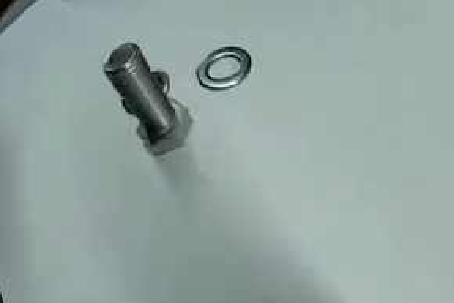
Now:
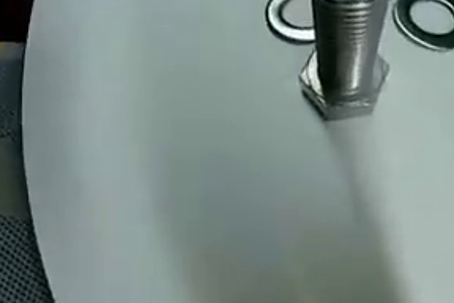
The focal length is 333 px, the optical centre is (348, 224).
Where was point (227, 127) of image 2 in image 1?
[105, 178]
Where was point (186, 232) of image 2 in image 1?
[87, 251]
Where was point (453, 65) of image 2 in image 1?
[239, 93]
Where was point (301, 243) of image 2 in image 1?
[151, 238]
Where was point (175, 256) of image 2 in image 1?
[82, 269]
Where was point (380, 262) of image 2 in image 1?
[202, 238]
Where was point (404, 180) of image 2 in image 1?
[210, 179]
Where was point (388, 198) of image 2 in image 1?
[201, 193]
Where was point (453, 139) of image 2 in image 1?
[241, 142]
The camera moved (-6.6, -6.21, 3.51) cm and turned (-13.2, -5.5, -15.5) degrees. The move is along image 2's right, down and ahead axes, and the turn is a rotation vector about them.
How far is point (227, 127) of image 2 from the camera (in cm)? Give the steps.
Same point in image 1: (105, 178)
Lens distortion: too large to triangulate
Depth ≈ 12.4 cm
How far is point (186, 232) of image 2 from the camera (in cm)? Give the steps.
Same point in image 1: (87, 251)
Lens distortion: too large to triangulate
Depth ≈ 12.3 cm
